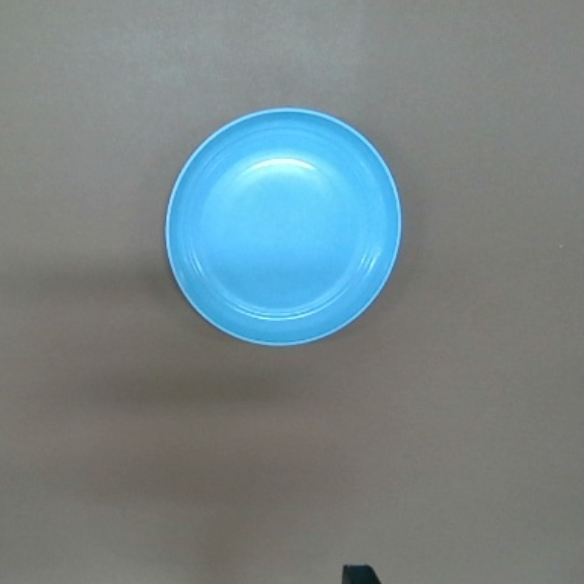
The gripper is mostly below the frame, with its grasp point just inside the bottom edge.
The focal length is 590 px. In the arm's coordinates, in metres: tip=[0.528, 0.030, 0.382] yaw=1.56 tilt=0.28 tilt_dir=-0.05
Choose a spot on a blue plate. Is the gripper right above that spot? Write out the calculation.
Blue plate: pixel (283, 226)
Where the gripper would land: (199, 272)
Offset right in the picture: about 0.073 m
Offset up in the picture: about 0.037 m
Picture right, in the arm's axes = (cos(yaw), sin(yaw)) = (cos(1.56), sin(1.56)) = (0.011, 1.000)
Picture up, in the arm's axes = (-sin(yaw), cos(yaw)) = (-1.000, 0.011)
Move = offset right * picture right + offset up * picture up = 0.073 * (0.011, 1.000) + 0.037 * (-1.000, 0.011) = (-0.036, 0.073) m
Target = tip + move = (0.528, 0.030) + (-0.036, 0.073) = (0.492, 0.103) m
Length of the move = sqrt((-0.036)^2 + 0.073^2) = 0.081 m
Lined up (within 0.02 m)? 0.081 >= 0.02, so no
